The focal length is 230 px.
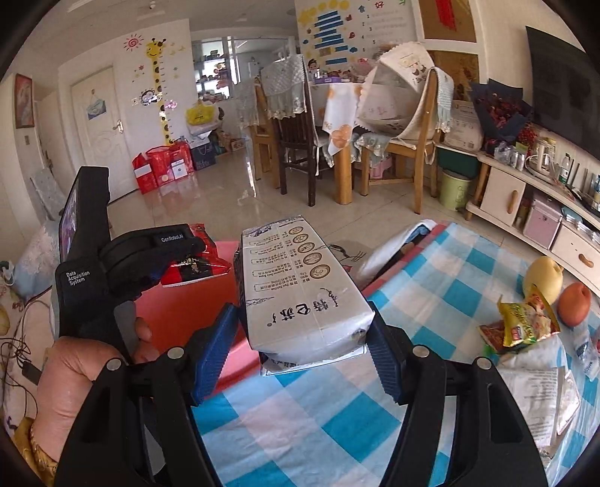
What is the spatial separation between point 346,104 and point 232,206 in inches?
42.52

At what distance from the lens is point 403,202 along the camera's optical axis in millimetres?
1437

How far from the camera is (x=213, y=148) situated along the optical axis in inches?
108.98

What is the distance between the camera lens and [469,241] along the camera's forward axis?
36.3 cm

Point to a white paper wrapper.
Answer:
(540, 393)

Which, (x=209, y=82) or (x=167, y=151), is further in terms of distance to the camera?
(x=209, y=82)

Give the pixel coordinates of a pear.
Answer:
(542, 277)

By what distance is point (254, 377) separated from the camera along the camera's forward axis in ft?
0.685

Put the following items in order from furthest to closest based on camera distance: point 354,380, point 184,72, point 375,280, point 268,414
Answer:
point 184,72 → point 375,280 → point 354,380 → point 268,414

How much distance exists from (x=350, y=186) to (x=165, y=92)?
107.20 inches

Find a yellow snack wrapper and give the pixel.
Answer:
[525, 322]

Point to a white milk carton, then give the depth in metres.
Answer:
[296, 285], 0.108 metres

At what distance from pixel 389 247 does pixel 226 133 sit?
11.116 feet

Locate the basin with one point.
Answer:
(169, 318)

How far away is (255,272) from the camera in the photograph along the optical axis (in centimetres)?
11.9

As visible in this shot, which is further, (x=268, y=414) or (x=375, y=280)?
(x=375, y=280)

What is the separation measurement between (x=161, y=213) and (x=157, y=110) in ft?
5.389

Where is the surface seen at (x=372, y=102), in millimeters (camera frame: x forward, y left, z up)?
(1092, -411, 839)

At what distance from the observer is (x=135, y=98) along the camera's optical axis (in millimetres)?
1860

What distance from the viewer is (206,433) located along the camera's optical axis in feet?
0.513

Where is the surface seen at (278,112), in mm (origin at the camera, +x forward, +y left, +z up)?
(1161, 132, 782)

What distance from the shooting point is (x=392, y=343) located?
0.265 ft

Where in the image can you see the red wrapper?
[199,268]
